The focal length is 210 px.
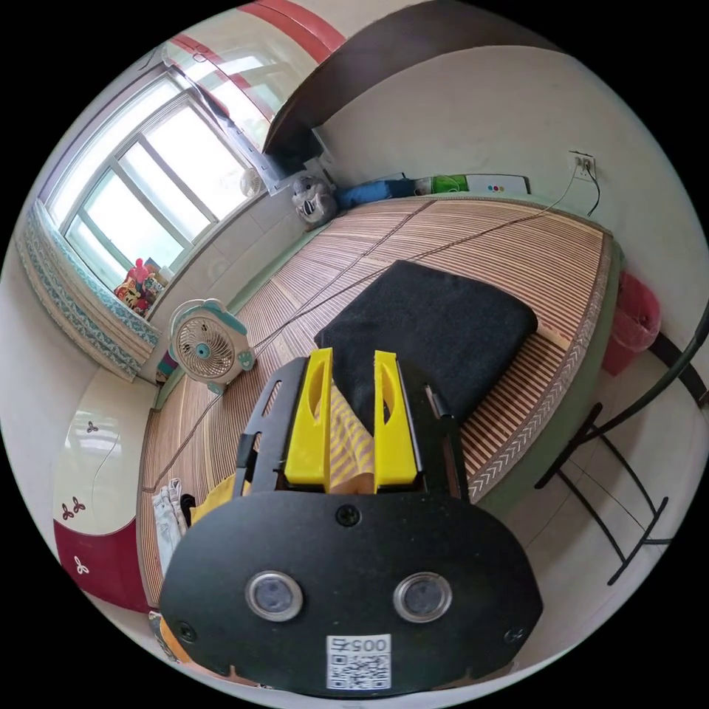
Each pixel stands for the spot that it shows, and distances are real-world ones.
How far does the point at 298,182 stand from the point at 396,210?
1143 millimetres

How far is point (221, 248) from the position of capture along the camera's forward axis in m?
1.591

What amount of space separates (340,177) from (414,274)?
2019mm

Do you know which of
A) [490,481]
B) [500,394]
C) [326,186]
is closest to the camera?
[490,481]

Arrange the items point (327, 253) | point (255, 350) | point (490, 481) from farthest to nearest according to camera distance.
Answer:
point (327, 253), point (255, 350), point (490, 481)

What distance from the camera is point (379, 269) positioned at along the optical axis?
75.2cm

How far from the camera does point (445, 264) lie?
23.60 inches

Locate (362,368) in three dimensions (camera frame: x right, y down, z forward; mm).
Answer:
(12, 20, 489)

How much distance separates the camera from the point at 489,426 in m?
0.332

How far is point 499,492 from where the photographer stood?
0.886 ft

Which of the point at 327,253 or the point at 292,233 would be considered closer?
the point at 327,253

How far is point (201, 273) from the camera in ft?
5.220

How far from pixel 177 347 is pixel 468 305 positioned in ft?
3.648

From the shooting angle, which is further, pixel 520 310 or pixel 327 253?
pixel 327 253

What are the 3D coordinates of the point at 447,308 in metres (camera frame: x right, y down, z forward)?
(0.210, -0.119, 0.444)

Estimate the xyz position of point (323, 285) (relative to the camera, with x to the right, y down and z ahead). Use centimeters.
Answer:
(-16.3, -35.3, 94.1)

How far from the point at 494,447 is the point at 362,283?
68.0 centimetres

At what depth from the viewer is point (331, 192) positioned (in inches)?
61.57

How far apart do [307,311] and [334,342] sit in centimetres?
37.5

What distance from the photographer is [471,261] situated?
21.61 inches

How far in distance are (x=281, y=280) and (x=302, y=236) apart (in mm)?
805

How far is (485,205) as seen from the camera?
0.667 metres

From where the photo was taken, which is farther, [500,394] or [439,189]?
[439,189]
